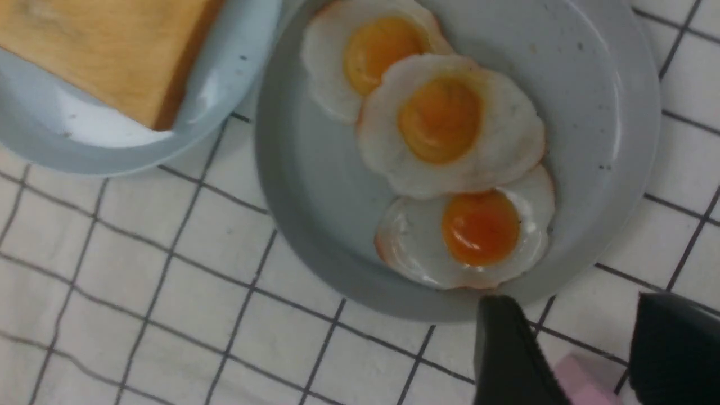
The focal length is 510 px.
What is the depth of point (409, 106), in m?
0.241
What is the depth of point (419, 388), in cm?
26.7
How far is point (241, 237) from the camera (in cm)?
27.5
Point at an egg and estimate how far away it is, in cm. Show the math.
Position in the image: (461, 241)
Edge pixels: (380, 258), (551, 218)
Apparent size = sqrt((551 - 380)^2 + (258 - 218)^2) = 176 px
Real size: about 8.6 cm
Distance from the camera = focal length * real size / apparent size = 510 * 8.6 / 176 = 24.9 cm
